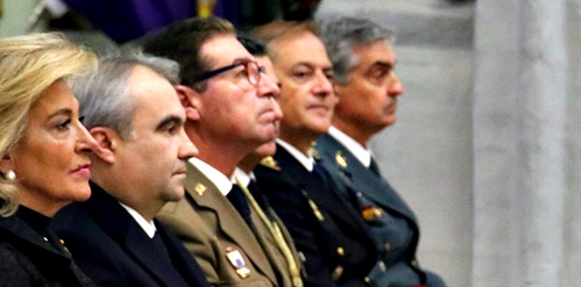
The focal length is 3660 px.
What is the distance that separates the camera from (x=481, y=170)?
37.8 feet

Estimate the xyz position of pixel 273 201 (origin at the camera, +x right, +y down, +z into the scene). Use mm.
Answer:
(-40, 134, 8420)

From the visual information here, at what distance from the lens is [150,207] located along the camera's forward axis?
651 centimetres

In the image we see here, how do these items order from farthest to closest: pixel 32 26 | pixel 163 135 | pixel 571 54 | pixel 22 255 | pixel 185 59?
pixel 32 26 → pixel 571 54 → pixel 185 59 → pixel 163 135 → pixel 22 255

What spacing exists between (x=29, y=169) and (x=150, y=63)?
1.05 m

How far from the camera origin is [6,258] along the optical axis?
5.43m

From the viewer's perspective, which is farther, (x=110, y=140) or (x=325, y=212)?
(x=325, y=212)

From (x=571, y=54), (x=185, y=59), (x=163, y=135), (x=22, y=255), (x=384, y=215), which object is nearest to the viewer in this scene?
(x=22, y=255)

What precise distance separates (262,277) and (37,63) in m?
1.65

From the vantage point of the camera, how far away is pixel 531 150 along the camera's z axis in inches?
443

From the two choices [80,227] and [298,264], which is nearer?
[80,227]

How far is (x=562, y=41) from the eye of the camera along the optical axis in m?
11.2

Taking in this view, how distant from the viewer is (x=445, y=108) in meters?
11.7

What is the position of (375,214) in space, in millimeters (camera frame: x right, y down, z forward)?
(214, 179, 9247)

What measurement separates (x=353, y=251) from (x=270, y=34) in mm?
627

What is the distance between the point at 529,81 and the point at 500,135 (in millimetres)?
285

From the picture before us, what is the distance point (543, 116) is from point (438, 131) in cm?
60

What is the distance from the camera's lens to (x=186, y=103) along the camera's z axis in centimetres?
760

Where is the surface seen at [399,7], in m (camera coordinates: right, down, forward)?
(0.35, -0.43, 11.68)

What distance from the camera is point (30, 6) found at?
14923mm

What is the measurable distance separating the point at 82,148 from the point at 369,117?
12.1 ft

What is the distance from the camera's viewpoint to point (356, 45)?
965 cm

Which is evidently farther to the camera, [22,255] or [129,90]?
[129,90]
